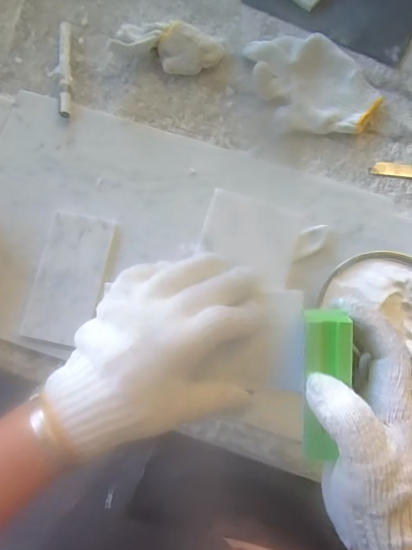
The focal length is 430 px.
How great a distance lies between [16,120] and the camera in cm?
54.2

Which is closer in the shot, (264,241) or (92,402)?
(92,402)

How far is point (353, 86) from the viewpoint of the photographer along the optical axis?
0.541 m

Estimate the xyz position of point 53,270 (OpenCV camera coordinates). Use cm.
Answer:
(-17.5, -0.5, 49.1)

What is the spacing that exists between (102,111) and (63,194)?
122 mm

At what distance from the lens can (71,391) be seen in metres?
0.270

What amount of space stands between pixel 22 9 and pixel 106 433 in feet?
1.933

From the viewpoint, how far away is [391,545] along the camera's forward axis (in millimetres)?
258

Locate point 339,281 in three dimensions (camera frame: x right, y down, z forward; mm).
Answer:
(143, 7, 460)

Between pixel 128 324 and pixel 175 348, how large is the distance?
34 millimetres

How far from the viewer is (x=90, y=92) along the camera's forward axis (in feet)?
1.822

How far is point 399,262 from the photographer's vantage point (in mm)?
465

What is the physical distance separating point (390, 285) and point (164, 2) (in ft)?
1.552

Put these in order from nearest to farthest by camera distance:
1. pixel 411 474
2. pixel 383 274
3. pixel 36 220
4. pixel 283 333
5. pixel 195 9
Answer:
pixel 411 474
pixel 283 333
pixel 383 274
pixel 36 220
pixel 195 9

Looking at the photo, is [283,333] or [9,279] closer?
[283,333]

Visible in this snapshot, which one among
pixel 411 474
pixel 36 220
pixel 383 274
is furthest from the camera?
pixel 36 220

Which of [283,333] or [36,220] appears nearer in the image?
[283,333]

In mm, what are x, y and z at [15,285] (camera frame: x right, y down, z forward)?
(-221, 12, 496)

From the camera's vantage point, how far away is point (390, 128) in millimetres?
539

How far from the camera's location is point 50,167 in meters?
0.525

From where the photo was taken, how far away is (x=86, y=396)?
0.265m

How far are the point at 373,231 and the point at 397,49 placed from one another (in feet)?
0.818

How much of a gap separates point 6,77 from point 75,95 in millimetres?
99
